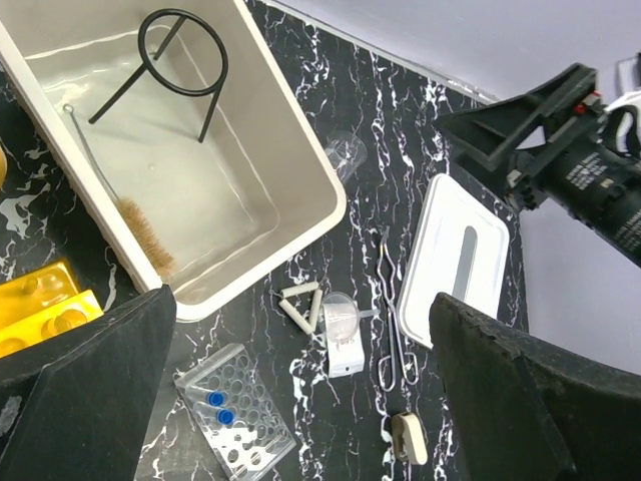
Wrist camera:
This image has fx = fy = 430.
Query: Camera view: the blue cap near (223,416) left or right of the gripper?
Result: Left.
Query: After going 2 centimeters forward, am I still short of the blue cap near (223,416)?
Result: Yes.
Query: how far is the beige rectangular tub near (237,195) in front of gripper along the direction its pointing
Result: 29.9 centimeters.
Query: How far does the brown-tipped brush near (143,227) sit to either side of the jaws?
Result: Left 16.9 centimeters.
Query: Left of the end effector or right of it, where's the beige rectangular tub near (237,195)?
Result: Left.
